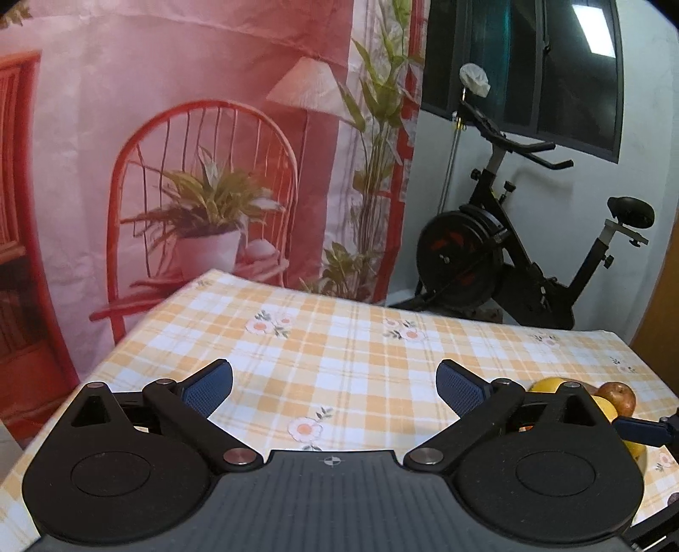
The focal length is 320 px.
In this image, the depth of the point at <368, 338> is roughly 41.7 cm.
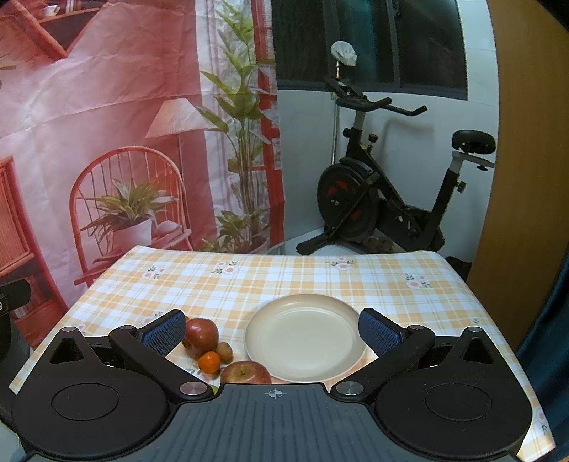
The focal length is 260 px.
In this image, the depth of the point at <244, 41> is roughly 80.2 cm.
